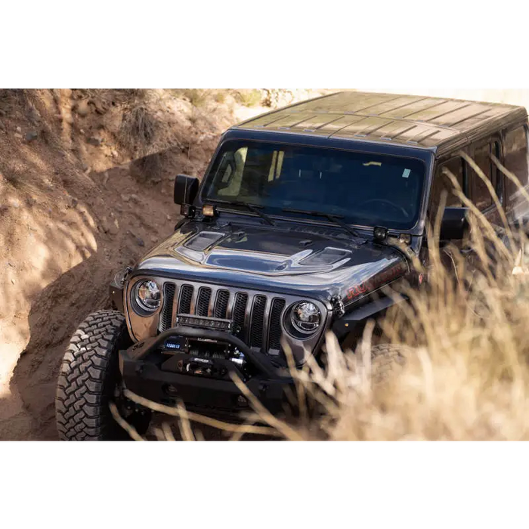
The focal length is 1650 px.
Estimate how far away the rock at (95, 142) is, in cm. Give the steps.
Endpoints: (87, 138), (101, 143)
Real span ≈ 16.2 cm
Apparent span = √((101 - 87)² + (143 - 138)²) = 15 px
Depth = focal length × real span / apparent span = 1650 × 16.2 / 15 = 1782.0 cm
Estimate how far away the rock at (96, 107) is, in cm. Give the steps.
Endpoints: (88, 102), (107, 110)
Real span ≈ 22.9 cm
Apparent span = √((107 - 88)² + (110 - 102)²) = 21 px
Depth = focal length × real span / apparent span = 1650 × 22.9 / 21 = 1799.3 cm
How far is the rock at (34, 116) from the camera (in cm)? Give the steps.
Endpoints: (33, 106), (35, 125)
Real span ≈ 18.1 cm
Apparent span = √((35 - 33)² + (125 - 106)²) = 19 px
Depth = focal length × real span / apparent span = 1650 × 18.1 / 19 = 1571.8 cm
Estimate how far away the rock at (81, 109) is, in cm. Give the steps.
Endpoints: (83, 99), (83, 116)
Real span ≈ 18.2 cm
Apparent span = 116 - 99 = 17 px
Depth = focal length × real span / apparent span = 1650 × 18.2 / 17 = 1766.5 cm
